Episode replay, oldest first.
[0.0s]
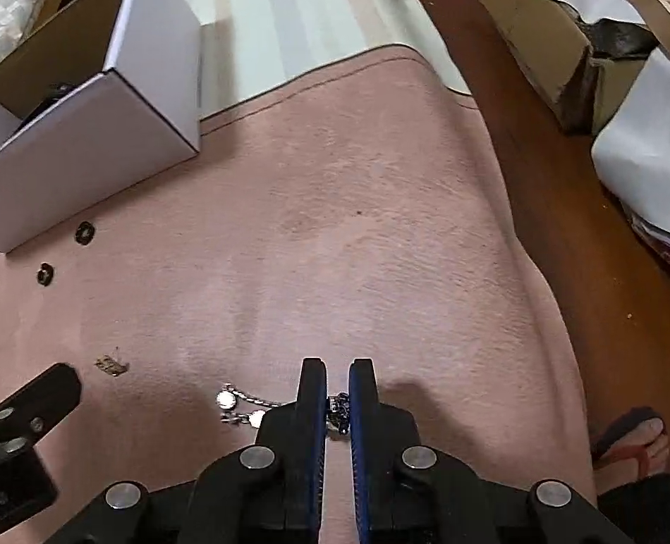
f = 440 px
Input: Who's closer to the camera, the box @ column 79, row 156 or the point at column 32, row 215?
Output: The box @ column 79, row 156
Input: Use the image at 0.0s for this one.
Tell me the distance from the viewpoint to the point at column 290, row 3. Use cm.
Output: 23.1 centimeters
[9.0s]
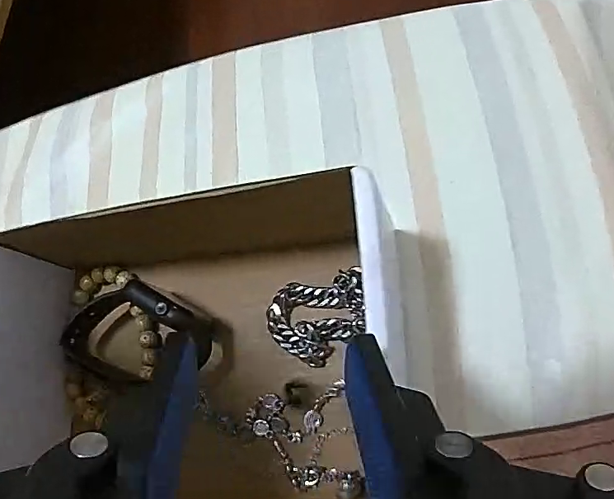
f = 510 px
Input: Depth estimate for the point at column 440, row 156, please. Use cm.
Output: 22.4 centimeters
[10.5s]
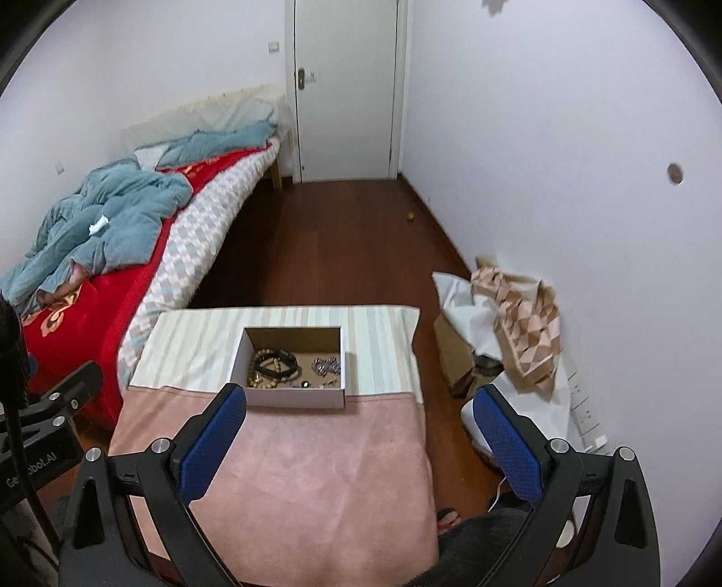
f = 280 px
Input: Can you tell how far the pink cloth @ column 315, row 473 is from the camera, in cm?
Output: 35.8 centimeters
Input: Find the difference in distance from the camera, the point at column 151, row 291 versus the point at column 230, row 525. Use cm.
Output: 30.1 centimeters
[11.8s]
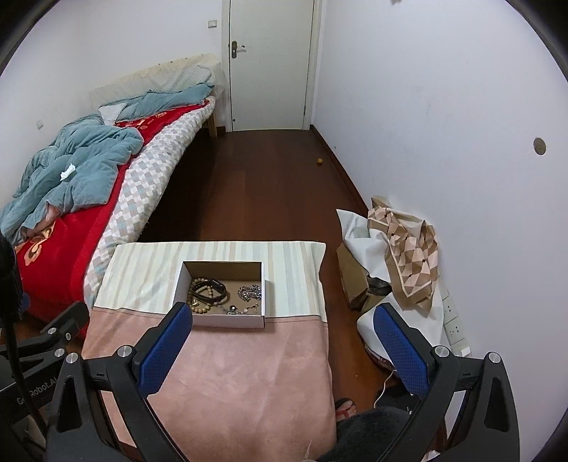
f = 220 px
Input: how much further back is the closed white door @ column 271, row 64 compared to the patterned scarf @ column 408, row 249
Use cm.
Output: 91.6 centimeters
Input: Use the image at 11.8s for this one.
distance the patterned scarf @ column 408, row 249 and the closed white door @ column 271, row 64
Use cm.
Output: 209.1 centimeters
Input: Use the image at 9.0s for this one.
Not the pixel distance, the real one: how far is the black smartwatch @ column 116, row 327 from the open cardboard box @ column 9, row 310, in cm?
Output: 5.7 centimeters
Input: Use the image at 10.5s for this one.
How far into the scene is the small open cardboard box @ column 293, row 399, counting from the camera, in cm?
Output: 40.7 centimeters
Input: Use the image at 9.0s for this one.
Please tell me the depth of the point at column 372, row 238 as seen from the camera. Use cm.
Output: 15.0 centimeters
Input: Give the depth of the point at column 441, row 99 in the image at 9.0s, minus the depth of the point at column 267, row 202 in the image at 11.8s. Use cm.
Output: -115.5 centimeters
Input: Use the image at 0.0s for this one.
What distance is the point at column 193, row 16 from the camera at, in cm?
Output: 23.9 centimeters
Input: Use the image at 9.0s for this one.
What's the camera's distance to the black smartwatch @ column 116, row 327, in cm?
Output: 24.8 centimeters
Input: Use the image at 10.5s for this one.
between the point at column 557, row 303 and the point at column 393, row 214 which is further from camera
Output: The point at column 393, row 214
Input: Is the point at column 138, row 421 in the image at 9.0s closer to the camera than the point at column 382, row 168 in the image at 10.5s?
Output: Yes
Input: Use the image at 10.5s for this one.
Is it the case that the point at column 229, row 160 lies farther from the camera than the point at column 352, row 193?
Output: No
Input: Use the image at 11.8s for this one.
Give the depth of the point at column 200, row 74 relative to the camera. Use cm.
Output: 150.6 centimeters
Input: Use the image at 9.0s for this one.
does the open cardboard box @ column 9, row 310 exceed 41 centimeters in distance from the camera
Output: No
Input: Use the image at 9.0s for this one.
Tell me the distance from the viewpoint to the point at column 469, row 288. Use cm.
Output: 20.7 centimeters
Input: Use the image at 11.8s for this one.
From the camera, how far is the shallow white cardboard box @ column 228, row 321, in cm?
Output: 39.0 centimeters
